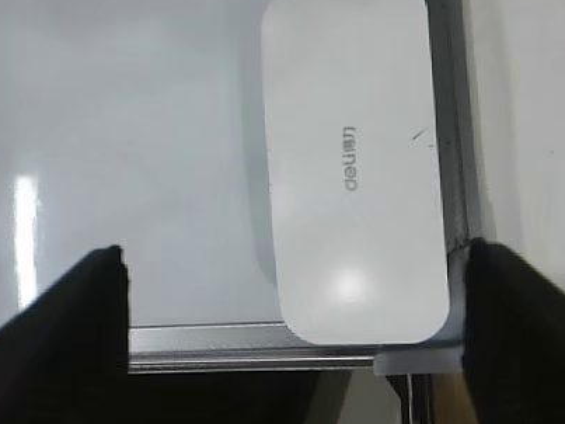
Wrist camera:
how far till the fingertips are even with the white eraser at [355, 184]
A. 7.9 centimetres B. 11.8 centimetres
B. 11.8 centimetres
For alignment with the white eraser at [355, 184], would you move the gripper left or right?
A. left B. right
B. right
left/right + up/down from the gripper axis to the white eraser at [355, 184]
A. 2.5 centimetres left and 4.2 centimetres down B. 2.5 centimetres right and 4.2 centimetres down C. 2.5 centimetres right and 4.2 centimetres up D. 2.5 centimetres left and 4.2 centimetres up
B. 2.5 centimetres right and 4.2 centimetres down
